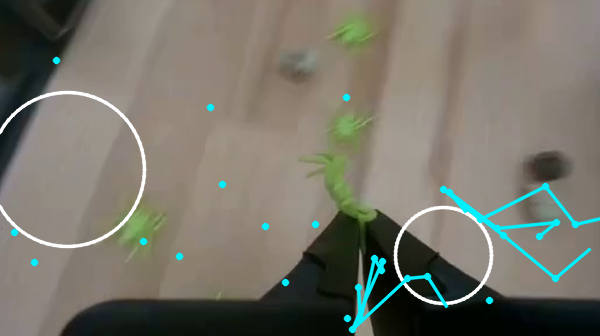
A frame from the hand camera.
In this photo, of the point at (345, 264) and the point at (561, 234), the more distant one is the point at (561, 234).
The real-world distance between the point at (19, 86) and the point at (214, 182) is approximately 0.122 metres.
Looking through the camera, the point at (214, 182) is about 0.208 metres away.
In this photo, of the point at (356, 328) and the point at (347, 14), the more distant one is the point at (347, 14).
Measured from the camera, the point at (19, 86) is 0.213 metres away.
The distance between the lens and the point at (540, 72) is 0.243 metres.
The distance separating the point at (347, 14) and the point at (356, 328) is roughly 0.189 metres.
